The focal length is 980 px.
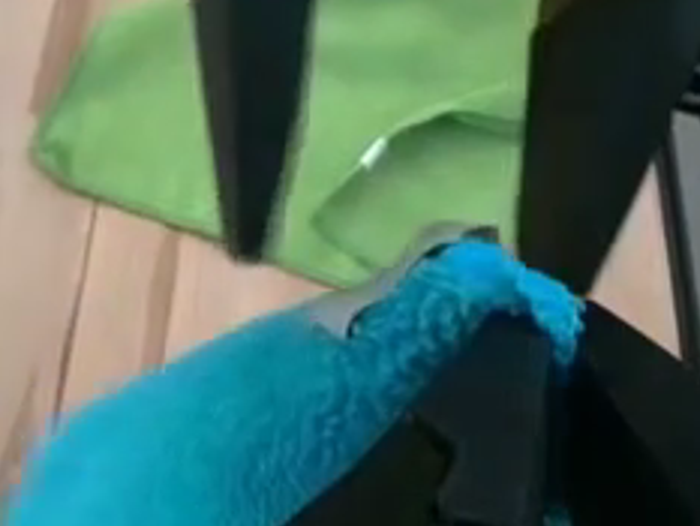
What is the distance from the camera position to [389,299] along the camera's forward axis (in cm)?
11.0

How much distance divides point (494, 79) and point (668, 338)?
0.201 metres

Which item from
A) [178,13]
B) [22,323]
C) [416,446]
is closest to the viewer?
[416,446]

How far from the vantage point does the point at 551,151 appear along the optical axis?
139 mm

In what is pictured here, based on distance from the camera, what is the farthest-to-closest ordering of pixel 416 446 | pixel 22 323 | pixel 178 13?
pixel 178 13 > pixel 22 323 > pixel 416 446

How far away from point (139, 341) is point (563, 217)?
39.3cm

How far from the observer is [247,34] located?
11.3 cm

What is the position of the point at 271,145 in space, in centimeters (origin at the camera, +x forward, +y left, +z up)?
(11.6, 0.9, 1.4)

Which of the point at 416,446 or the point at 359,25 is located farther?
the point at 359,25

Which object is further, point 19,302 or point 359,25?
point 359,25

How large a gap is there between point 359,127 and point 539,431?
51.8 centimetres

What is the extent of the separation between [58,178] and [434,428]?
470mm

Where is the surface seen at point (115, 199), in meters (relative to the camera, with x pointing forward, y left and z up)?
(0.521, 0.120, 0.034)

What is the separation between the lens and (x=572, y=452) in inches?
3.64

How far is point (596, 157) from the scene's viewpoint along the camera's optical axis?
4.96 inches

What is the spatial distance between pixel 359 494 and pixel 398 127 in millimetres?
532

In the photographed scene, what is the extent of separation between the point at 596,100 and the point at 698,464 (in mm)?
74

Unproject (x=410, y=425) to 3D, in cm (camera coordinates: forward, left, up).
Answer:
(7.5, -0.5, -1.2)

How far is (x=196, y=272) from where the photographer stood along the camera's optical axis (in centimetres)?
52.2

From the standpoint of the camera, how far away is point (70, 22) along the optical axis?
55.0 cm

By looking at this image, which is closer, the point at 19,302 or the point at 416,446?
the point at 416,446

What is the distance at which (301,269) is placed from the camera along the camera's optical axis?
1.781 ft

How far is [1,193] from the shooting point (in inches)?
19.72
